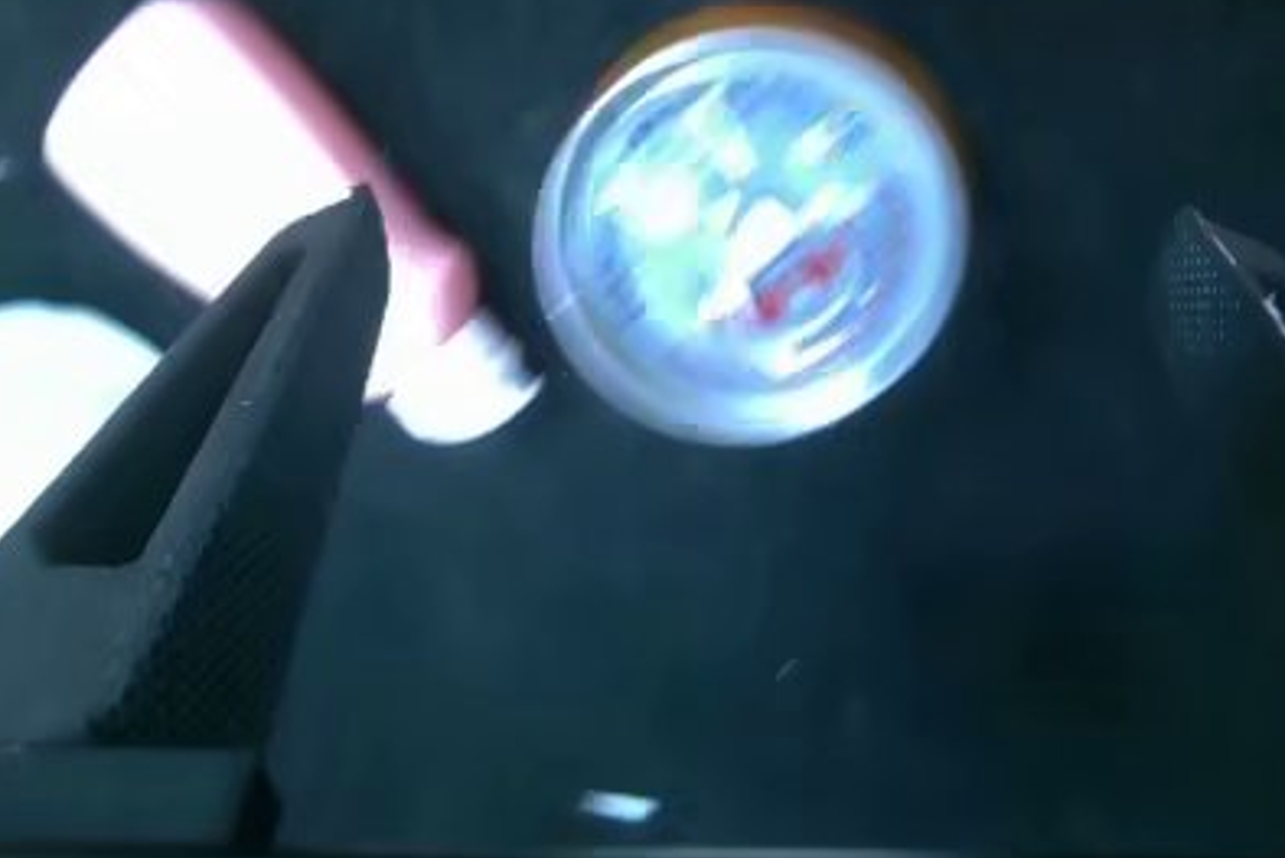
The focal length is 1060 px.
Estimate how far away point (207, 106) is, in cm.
22.1
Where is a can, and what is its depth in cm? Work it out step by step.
Pixel: (751, 200)
Edges: (536, 223), (967, 223)
Size in the image = 967 - 536 = 431 px
True size ≈ 6.1 cm
Depth = focal length * true size / size in the image = 1060 * 6.1 / 431 = 15.0 cm
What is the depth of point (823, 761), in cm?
27.7
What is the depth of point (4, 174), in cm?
26.3
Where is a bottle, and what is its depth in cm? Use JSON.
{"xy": [210, 148], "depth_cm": 22.3}
